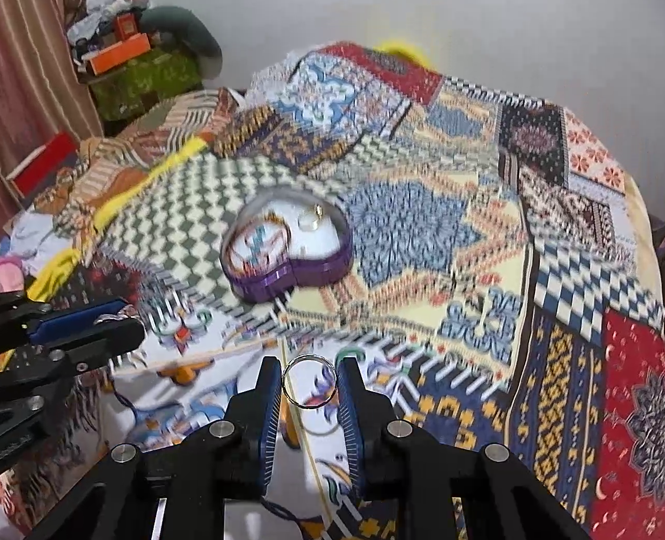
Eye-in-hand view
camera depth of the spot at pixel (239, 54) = 131 centimetres
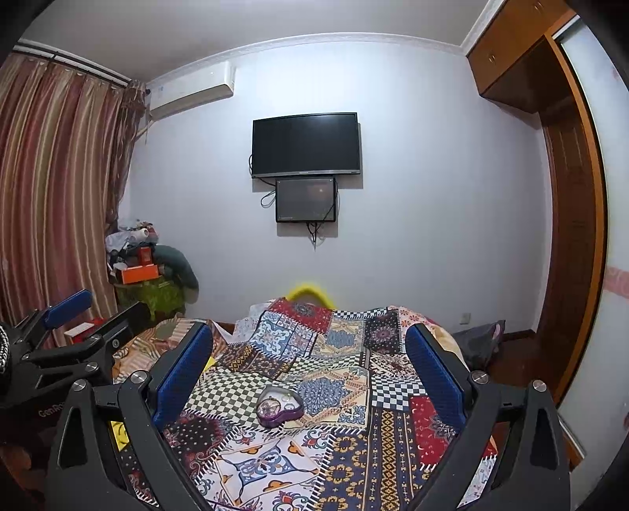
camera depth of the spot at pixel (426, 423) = 35 centimetres
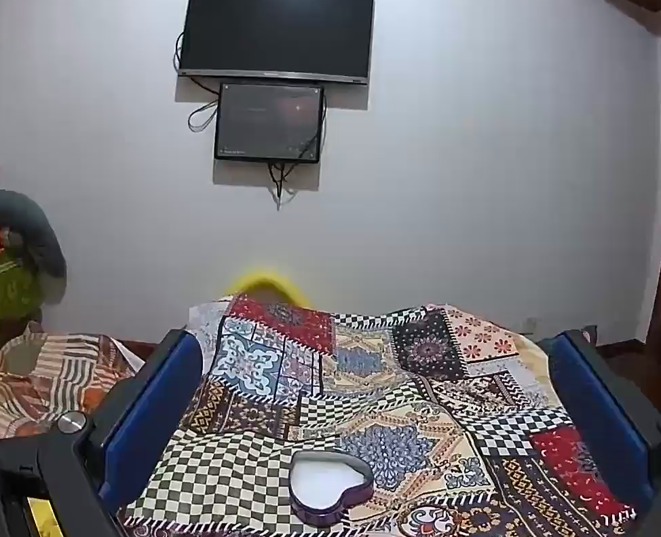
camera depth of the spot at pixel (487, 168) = 166 centimetres
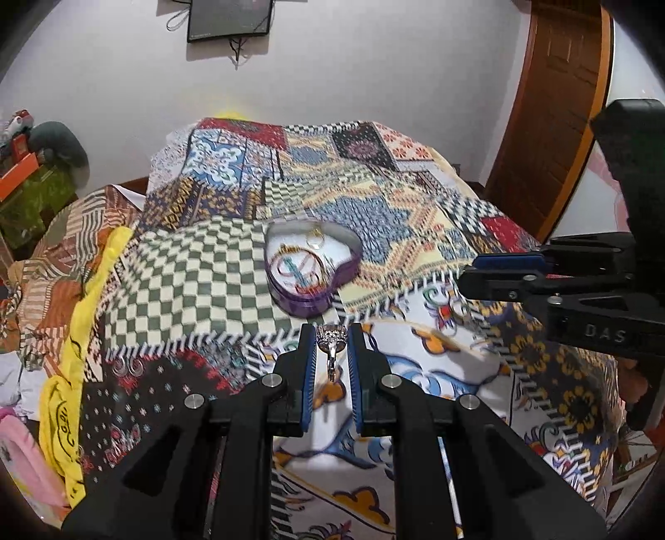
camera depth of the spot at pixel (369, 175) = 42 centimetres
